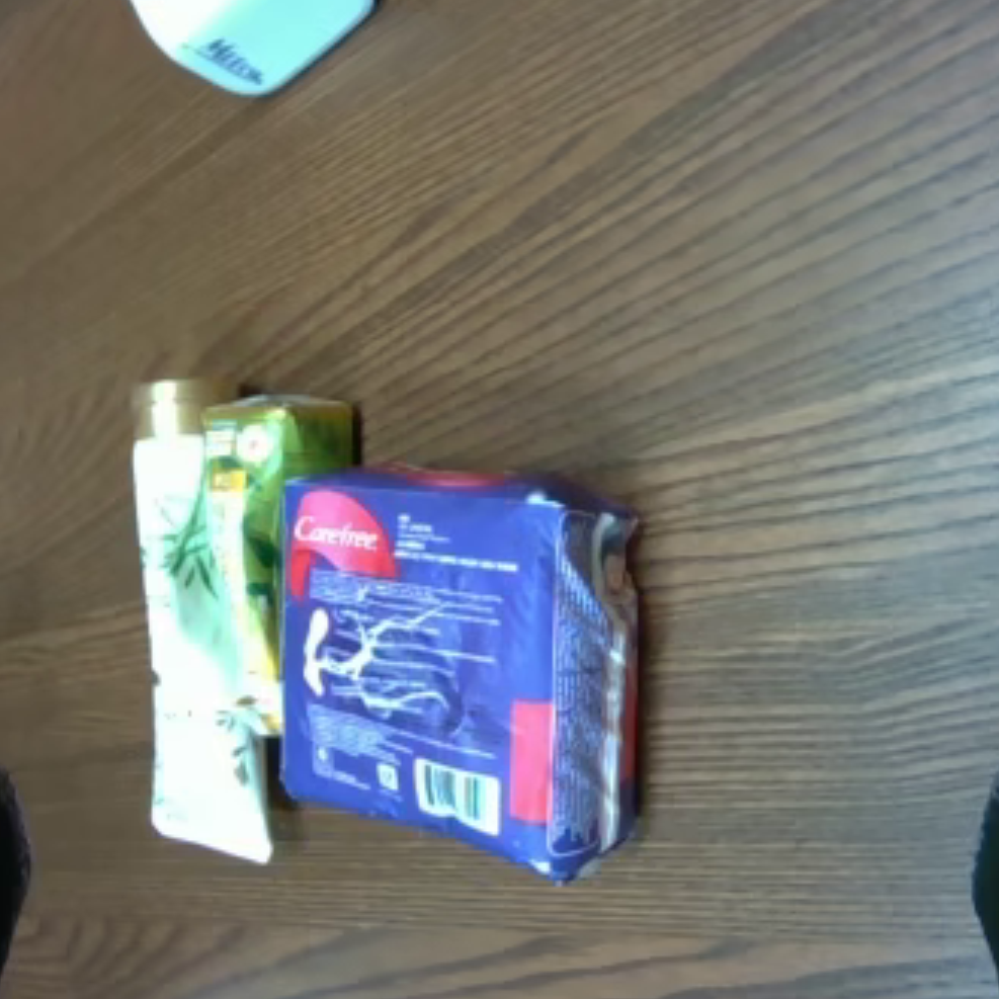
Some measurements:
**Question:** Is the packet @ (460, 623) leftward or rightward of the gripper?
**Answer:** The answer is left.

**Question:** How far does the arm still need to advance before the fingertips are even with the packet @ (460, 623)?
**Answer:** 19.0 cm in the pointing direction.

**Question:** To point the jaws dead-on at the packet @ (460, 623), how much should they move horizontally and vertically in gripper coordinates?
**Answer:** It's 1.2 cm to the left and 10.6 cm down.

